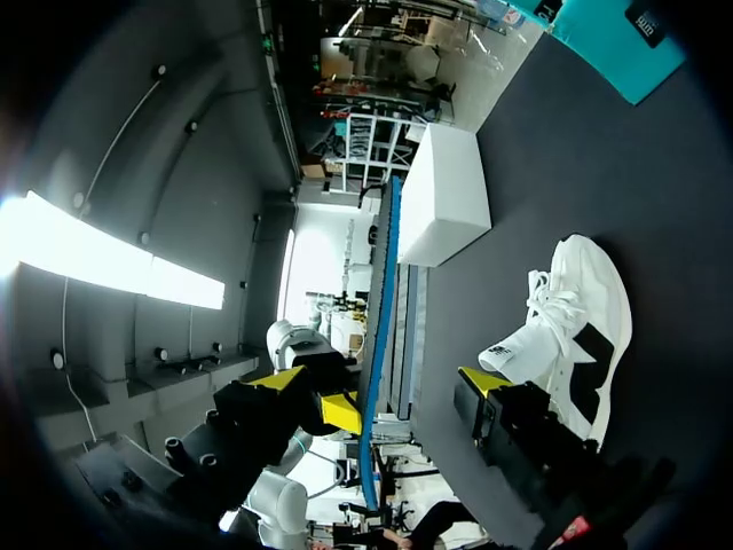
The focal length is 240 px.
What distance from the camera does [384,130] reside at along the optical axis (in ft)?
11.69

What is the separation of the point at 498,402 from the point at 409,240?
635 mm

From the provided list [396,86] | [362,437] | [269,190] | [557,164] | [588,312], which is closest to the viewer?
[362,437]

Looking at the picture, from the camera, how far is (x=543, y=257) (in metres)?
0.33

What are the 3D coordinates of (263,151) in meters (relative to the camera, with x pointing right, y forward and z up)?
(-2.165, 3.540, 2.374)

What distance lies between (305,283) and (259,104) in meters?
3.44

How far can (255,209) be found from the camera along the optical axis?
14.369 feet

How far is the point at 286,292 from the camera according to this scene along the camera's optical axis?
182.44 inches

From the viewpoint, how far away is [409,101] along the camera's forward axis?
2675 mm

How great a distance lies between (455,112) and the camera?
254.1 cm

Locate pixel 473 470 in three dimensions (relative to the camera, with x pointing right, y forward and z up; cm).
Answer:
(20.7, 39.6, -43.0)

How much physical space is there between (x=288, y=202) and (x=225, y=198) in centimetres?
176.9

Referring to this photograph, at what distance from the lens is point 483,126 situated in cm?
50.6

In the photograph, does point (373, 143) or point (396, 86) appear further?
point (373, 143)

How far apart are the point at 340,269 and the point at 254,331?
7.367ft

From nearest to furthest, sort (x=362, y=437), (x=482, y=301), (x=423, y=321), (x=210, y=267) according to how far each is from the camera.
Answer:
(x=362, y=437) < (x=482, y=301) < (x=423, y=321) < (x=210, y=267)

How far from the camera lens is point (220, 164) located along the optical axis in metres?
2.82

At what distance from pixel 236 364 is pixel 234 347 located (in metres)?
0.72

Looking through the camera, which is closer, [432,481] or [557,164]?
[557,164]

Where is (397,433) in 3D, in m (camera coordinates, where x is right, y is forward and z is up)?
(0.137, 1.854, -1.361)

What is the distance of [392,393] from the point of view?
4.546ft

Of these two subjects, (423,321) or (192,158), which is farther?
(192,158)

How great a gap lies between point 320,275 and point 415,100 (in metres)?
3.59
